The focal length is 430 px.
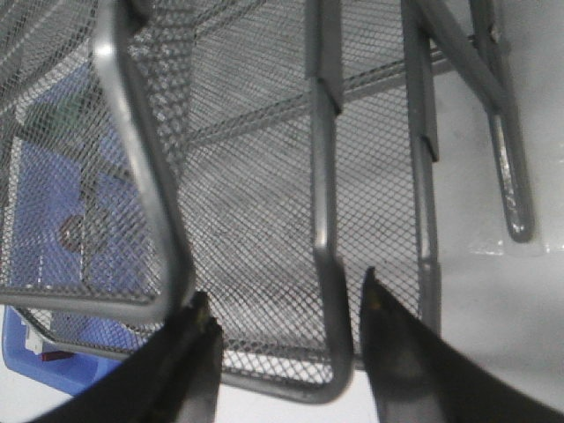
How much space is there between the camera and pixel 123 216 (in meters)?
0.177

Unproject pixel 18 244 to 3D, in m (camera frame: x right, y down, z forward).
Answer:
(-0.122, 0.020, 0.206)

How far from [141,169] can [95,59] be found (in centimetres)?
1.9

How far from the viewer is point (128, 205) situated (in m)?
0.178

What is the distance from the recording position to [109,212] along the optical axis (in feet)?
0.599

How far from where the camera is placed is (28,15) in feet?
0.721

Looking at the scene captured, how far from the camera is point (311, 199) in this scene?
0.344 feet

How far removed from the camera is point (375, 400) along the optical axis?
9.9 centimetres

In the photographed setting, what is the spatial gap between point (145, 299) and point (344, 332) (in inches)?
1.94

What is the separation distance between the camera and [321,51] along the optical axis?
0.109 meters

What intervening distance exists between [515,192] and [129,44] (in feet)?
0.597

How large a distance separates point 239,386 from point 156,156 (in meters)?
0.099

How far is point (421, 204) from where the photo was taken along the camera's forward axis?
0.500 ft

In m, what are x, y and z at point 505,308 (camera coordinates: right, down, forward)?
(0.101, 0.048, 0.196)

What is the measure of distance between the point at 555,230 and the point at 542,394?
0.226 ft

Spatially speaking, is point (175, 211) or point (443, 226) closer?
point (175, 211)

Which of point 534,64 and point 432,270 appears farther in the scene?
point 534,64

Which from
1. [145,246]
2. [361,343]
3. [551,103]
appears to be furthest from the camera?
[551,103]

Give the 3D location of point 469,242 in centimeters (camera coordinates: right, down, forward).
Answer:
(9.2, 2.0, 21.0)

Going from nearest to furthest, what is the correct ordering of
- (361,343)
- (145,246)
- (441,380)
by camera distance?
(441,380) → (361,343) → (145,246)

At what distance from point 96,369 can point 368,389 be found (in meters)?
0.283

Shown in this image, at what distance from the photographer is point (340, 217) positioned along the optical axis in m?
0.252

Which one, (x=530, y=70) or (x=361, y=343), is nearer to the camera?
(x=361, y=343)
